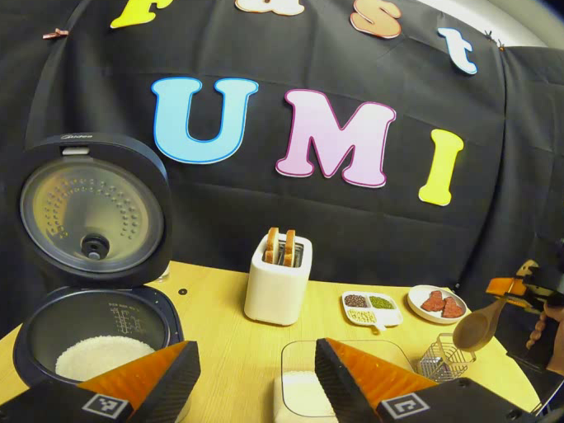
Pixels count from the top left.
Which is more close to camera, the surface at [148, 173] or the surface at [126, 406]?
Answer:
surface at [126, 406]
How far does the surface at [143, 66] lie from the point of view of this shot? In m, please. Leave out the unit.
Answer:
0.662
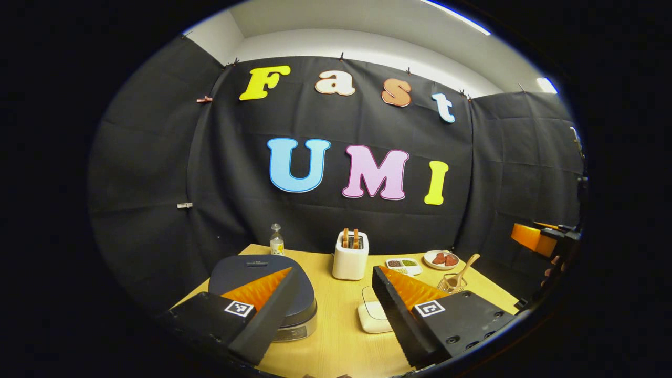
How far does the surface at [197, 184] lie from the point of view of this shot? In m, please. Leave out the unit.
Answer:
0.730
